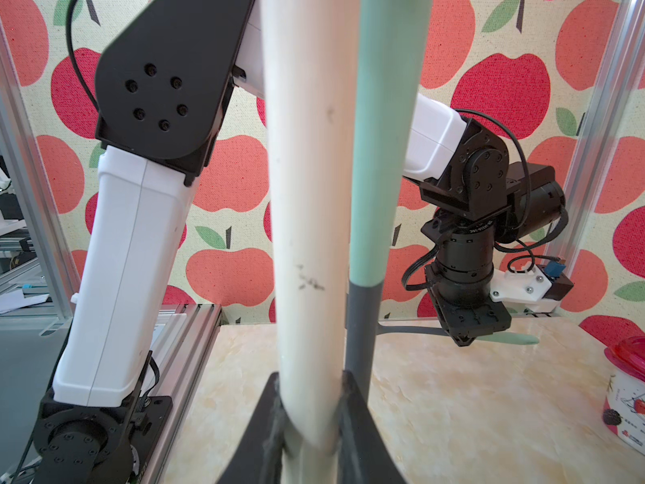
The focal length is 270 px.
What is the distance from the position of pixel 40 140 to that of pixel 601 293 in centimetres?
107.0

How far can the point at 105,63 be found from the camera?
0.391ft

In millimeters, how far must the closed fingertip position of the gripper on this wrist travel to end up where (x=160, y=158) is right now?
131

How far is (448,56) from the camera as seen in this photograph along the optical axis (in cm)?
46.1

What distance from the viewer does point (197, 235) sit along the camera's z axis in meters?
0.525

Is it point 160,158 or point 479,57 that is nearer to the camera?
point 160,158

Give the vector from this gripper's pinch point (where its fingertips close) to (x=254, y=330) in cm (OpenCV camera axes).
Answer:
(-12.6, 11.0, 42.3)

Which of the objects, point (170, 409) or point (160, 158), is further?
point (170, 409)

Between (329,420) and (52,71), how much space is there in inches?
24.90

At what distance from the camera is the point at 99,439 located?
21.8 centimetres

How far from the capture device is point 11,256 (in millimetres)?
806

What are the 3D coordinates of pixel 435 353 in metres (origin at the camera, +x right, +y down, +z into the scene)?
(0.193, 0.178, 0.486)

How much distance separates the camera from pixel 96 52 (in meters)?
0.405

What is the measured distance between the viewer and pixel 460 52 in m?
0.460

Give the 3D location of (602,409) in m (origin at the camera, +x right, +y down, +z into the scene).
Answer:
(0.386, 0.217, 0.405)

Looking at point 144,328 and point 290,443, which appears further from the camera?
point 144,328

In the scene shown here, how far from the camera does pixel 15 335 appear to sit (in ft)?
1.555

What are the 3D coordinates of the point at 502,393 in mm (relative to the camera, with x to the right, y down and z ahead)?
(263, 207, 421)

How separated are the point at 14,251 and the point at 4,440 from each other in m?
0.791

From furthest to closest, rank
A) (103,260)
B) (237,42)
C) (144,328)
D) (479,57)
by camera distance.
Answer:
(479,57)
(144,328)
(103,260)
(237,42)

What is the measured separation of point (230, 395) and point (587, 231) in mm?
722

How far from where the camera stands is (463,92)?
484 mm

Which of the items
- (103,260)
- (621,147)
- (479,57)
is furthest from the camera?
(621,147)

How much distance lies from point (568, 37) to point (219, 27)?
2.054 ft

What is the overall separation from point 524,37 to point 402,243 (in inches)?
15.14

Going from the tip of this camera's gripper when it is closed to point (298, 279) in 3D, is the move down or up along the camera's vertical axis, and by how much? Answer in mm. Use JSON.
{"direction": "up", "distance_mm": 40}

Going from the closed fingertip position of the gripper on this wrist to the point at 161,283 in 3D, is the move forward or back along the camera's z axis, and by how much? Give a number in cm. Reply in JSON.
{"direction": "forward", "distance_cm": 8.9}
